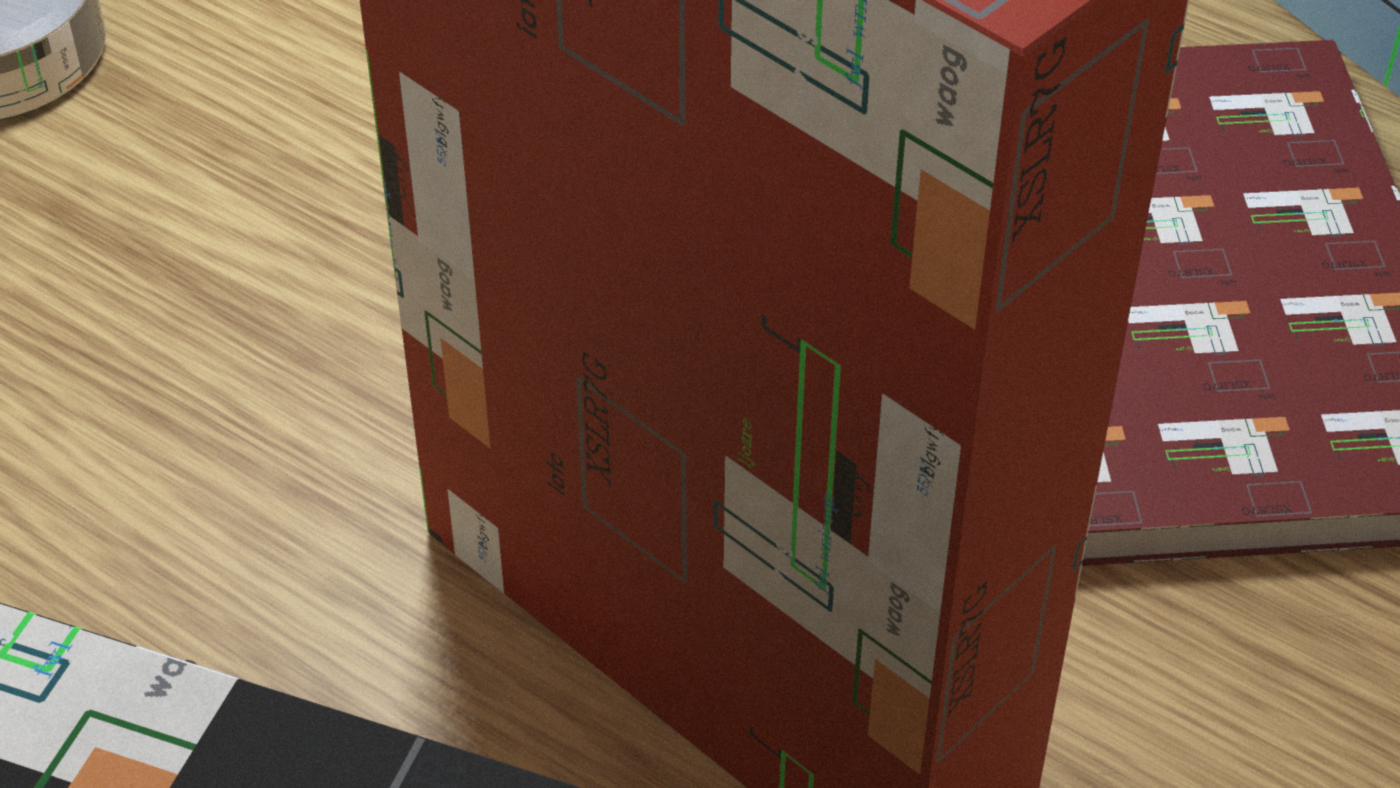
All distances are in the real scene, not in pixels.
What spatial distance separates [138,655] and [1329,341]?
0.44 meters

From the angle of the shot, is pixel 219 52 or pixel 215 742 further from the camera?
pixel 219 52

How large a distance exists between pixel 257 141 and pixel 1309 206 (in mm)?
360

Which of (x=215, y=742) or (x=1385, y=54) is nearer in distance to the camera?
(x=215, y=742)

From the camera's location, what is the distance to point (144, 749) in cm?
41.0

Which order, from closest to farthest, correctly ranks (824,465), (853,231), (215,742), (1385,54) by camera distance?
1. (215,742)
2. (853,231)
3. (824,465)
4. (1385,54)

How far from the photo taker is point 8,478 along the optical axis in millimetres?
717

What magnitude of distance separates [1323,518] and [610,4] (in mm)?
307

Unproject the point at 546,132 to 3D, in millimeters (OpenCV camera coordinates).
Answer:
(-35, -59, 531)

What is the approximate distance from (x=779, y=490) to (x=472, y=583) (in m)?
0.17

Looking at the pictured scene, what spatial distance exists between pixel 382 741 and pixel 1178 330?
1.298 ft

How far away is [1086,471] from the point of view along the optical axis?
536 millimetres

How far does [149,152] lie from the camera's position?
82.0 centimetres

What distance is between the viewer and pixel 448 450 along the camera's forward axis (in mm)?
660

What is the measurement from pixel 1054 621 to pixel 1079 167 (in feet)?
0.53

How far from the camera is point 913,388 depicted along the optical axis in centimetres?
48.3

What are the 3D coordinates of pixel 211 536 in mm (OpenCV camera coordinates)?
(-145, 42, 702)

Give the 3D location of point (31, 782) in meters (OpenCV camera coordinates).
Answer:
(-0.115, 0.067, 0.405)

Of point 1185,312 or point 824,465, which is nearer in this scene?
point 824,465

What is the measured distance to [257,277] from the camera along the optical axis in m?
0.78

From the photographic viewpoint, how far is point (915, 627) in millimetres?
533

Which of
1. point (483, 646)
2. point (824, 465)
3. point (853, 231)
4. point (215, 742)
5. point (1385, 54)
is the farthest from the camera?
point (1385, 54)

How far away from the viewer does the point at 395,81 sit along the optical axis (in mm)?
568
